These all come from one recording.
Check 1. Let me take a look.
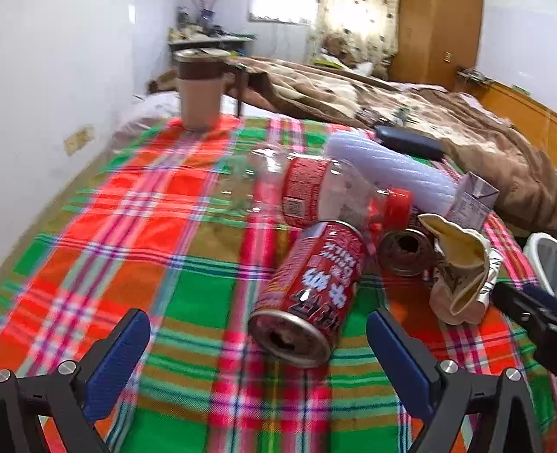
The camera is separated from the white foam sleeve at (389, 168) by 189 mm.
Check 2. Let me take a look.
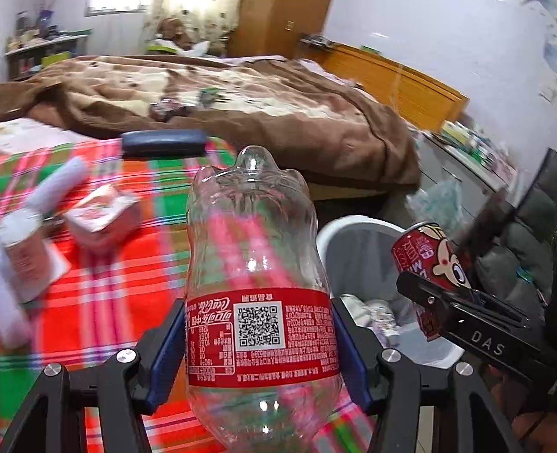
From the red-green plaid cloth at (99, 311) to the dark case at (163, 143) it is 278 mm.
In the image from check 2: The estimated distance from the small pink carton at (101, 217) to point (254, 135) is 527 mm.
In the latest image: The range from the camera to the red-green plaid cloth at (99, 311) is 176 mm.
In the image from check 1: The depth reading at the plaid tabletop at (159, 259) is 193 mm.
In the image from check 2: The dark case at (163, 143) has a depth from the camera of 369 mm.
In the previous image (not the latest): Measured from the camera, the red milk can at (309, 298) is 128 mm away.
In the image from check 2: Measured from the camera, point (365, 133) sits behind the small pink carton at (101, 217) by 729 mm.
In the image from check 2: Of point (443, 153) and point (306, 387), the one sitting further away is point (443, 153).
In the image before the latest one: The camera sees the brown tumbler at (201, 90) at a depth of 367 mm.
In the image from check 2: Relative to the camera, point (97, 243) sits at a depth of 200 mm.
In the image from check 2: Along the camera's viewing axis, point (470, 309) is 114 mm out.
